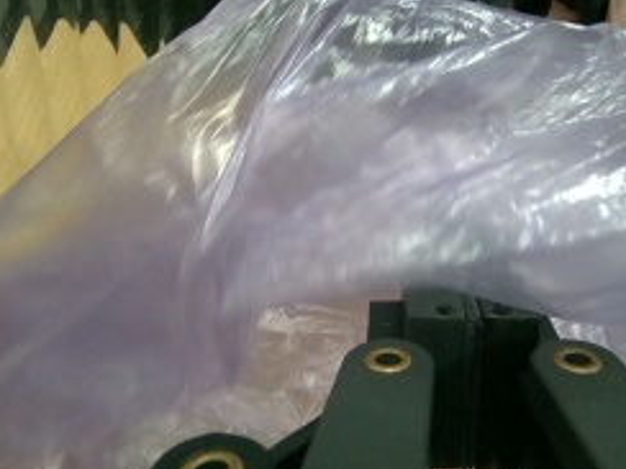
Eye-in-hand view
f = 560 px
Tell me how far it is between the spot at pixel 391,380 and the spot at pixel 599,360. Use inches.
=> That's roughly 1.1 inches.
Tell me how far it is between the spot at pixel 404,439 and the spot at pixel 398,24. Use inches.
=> That's roughly 2.8 inches.
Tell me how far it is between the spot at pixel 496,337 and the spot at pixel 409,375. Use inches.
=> That's roughly 0.7 inches.
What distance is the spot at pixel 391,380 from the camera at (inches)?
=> Looks like 2.6 inches.
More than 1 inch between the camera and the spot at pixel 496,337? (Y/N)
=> Y
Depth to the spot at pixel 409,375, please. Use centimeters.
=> Depth: 6.6 centimeters.
